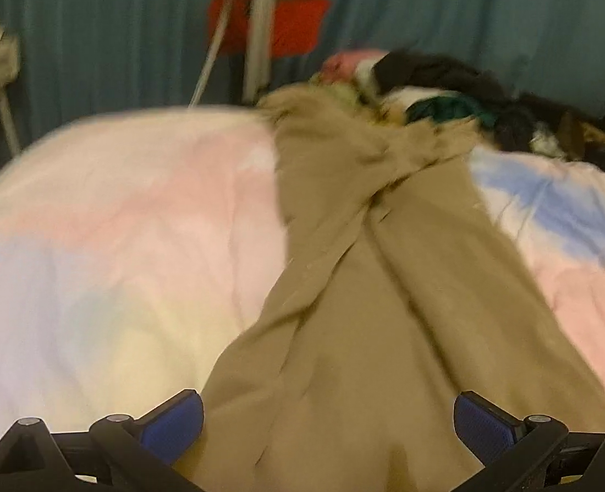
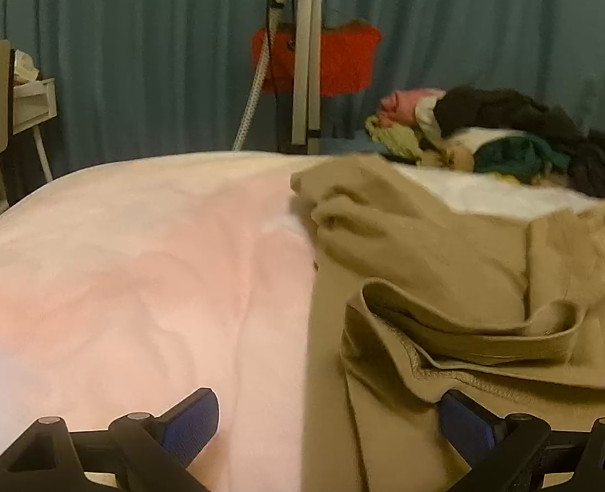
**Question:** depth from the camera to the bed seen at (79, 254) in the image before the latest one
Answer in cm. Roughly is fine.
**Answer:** 28

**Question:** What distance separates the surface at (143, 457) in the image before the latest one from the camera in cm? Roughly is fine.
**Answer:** 7

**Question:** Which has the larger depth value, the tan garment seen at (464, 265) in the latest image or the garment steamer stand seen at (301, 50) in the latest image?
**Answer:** garment steamer stand

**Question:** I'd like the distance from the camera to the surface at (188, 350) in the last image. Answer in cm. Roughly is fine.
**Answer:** 21

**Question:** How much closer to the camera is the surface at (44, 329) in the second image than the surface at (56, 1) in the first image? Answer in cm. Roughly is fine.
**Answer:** 98

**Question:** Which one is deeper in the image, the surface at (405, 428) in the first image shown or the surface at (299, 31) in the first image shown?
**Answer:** surface at (299, 31) in the first image shown

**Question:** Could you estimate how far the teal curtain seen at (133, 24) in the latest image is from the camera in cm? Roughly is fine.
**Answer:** 129

